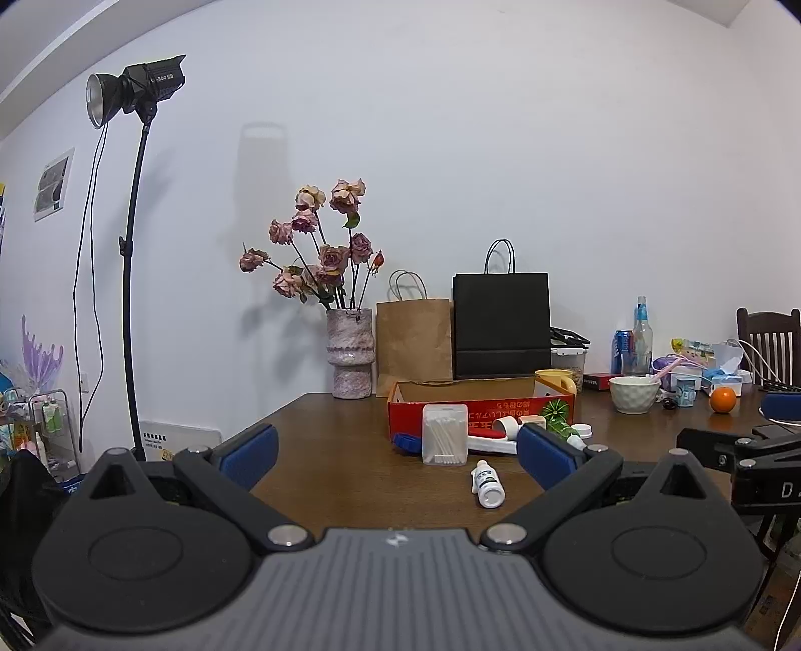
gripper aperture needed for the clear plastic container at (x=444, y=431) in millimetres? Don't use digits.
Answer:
sixty-three millimetres
